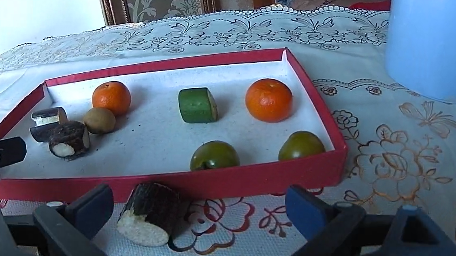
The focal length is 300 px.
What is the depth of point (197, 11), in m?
1.07
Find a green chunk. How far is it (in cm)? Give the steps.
Pixel: (198, 107)
Endpoints: (179, 107), (215, 104)
Size in pixels = √((215 - 179)² + (107 - 104)²) = 36 px
Real size ≈ 3.3 cm
Distance from the camera = focal length × real size / size in pixels = 300 × 3.3 / 36 = 27.5 cm
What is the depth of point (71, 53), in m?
0.58
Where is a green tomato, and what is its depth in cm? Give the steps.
Pixel: (213, 155)
Endpoints: (192, 157), (236, 152)
Size in pixels = √((236 - 192)² + (157 - 152)²) = 44 px
Real size ≈ 3.1 cm
Distance from the camera = focal length × real size / size in pixels = 300 × 3.1 / 44 = 21.1 cm
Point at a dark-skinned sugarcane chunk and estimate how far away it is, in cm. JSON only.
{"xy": [148, 218], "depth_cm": 16.3}
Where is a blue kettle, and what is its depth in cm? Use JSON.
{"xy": [443, 27], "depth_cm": 23.3}
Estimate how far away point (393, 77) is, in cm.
31.7
